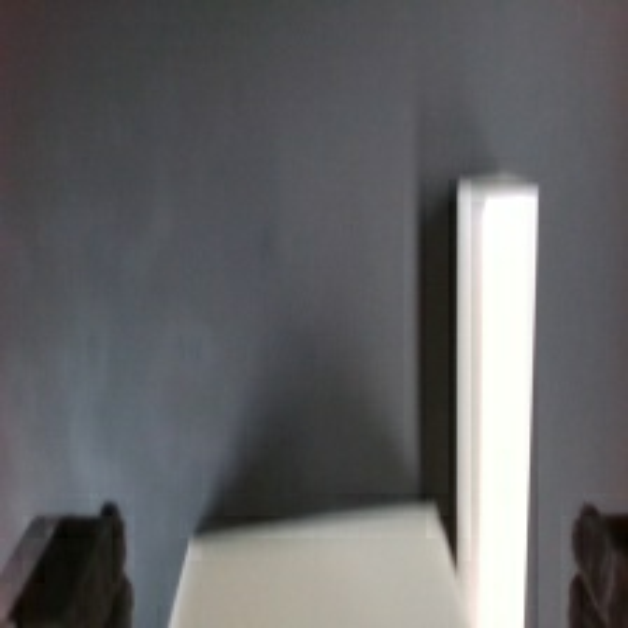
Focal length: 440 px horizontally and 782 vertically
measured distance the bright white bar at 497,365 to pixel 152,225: 19.1 cm
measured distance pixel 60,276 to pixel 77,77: 6.4 cm
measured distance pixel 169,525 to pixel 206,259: 9.8 cm
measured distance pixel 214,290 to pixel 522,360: 16.8 cm
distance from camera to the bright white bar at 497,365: 22.2 cm
